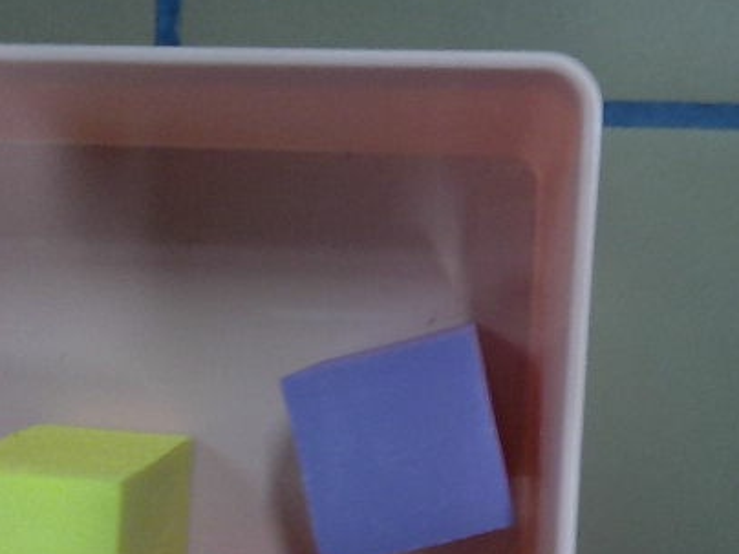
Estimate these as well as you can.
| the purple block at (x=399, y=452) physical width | 0.060 meters |
